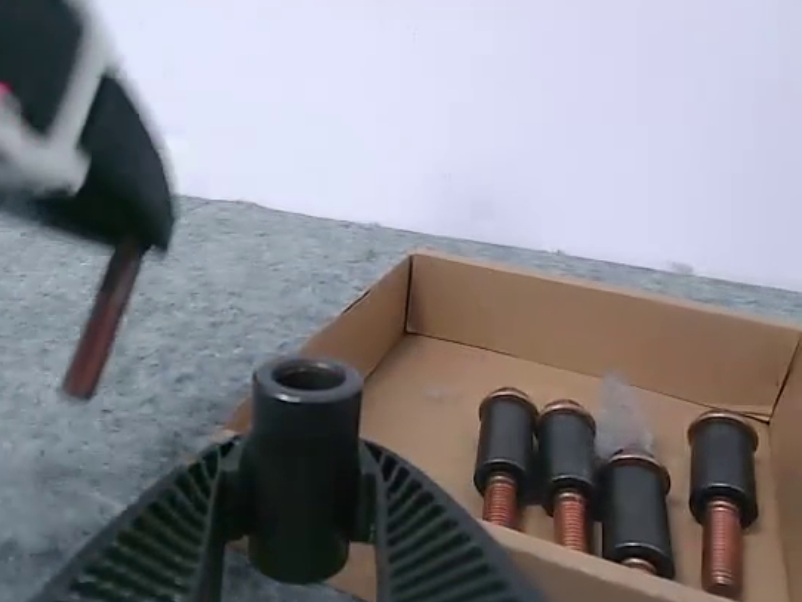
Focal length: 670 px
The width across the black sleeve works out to 0.020 m.
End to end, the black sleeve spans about 0.038 m.
